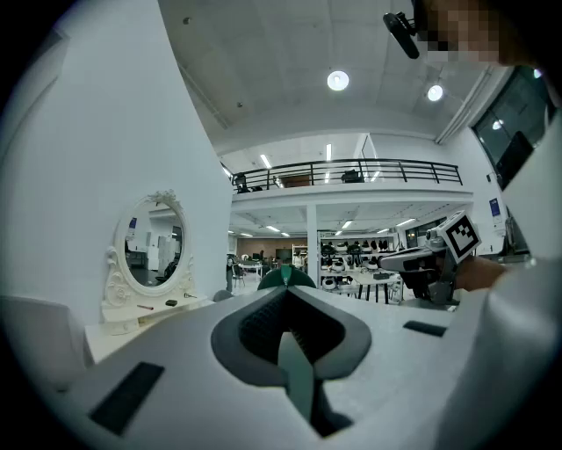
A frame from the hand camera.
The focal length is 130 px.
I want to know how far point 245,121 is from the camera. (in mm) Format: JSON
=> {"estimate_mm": 3893}
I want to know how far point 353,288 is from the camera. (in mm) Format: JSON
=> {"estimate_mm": 2759}
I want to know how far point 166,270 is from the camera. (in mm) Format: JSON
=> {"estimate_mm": 738}
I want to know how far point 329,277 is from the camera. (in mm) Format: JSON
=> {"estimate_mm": 2969}
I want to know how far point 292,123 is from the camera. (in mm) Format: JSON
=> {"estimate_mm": 3603}
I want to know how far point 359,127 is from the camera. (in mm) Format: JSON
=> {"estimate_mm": 3196}
